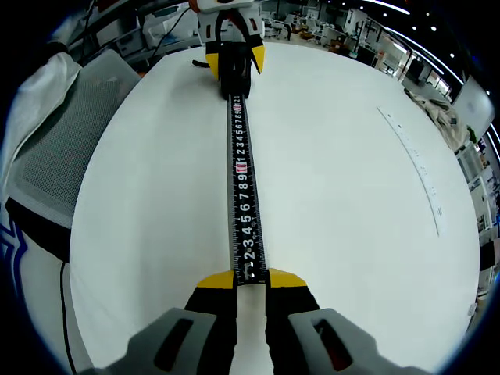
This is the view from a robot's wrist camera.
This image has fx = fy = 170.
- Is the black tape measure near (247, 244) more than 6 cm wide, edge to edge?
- no
